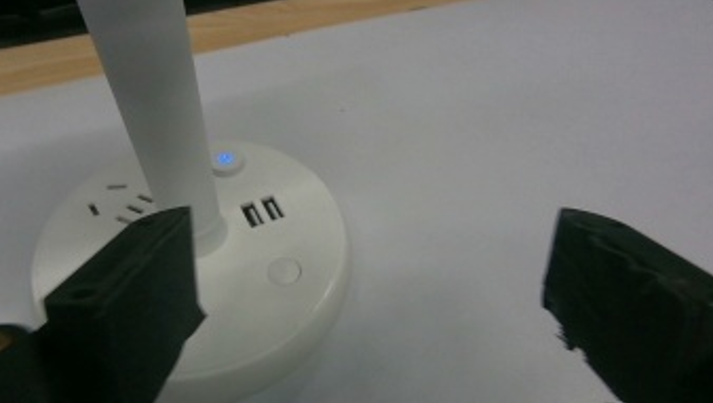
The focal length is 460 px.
The spot at pixel (610,138) lies at roughly 11 inches from the camera.
The vector from the spot at pixel (612,77) to the spot at pixel (408,319) has a length of 10 inches.
The Euclidean distance from the spot at pixel (610,138) to the spot at pixel (334,64) measures 7 inches.
In this image, the depth of the spot at pixel (408,319) is roughly 7 inches.
The spot at pixel (230,184) has a depth from the camera of 7 inches.
In this image, the depth of the spot at pixel (334,64) is roughly 12 inches.
Measured point to point, the spot at pixel (66,304) and the spot at pixel (230,184) are 5 inches apart.
